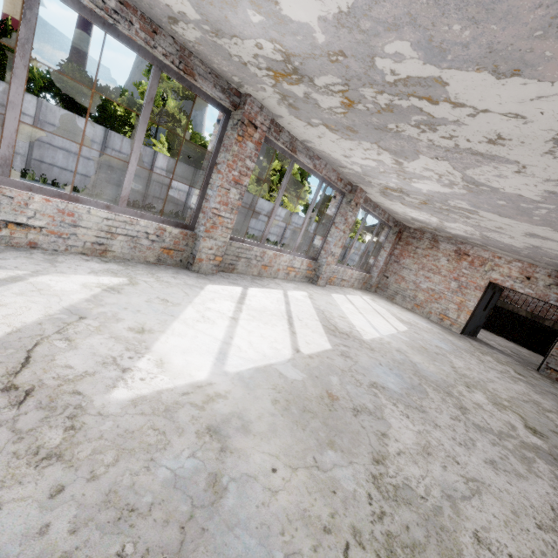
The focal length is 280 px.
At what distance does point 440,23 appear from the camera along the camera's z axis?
1.98 meters

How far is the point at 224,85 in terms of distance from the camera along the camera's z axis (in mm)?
4441

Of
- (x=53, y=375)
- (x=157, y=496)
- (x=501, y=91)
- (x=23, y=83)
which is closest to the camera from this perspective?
(x=157, y=496)

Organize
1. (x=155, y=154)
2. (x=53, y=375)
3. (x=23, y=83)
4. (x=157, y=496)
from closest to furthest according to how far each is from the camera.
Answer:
(x=157, y=496), (x=53, y=375), (x=23, y=83), (x=155, y=154)

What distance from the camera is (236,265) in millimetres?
6254

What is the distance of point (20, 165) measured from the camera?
13.7 meters

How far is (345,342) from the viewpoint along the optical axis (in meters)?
4.77

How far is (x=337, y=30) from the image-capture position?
2.44 m

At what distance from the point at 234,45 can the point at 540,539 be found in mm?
5564

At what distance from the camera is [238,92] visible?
4.65 metres

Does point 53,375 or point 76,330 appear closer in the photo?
point 53,375

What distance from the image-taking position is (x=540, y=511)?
2.47 meters

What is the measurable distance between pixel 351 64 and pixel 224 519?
3826mm

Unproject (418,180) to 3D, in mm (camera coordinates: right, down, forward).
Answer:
(2792, -1957, 5566)

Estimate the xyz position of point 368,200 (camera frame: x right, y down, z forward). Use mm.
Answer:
(2960, -2585, 9242)

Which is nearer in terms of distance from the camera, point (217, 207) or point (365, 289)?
point (217, 207)

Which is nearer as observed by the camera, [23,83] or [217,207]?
[23,83]

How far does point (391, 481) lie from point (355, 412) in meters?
0.73

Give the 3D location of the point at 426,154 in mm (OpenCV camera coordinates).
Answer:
(2239, -1882, 4227)

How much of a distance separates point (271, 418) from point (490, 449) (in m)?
2.73

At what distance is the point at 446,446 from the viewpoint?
114 inches

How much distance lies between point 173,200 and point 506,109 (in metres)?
20.1

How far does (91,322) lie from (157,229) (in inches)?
94.0
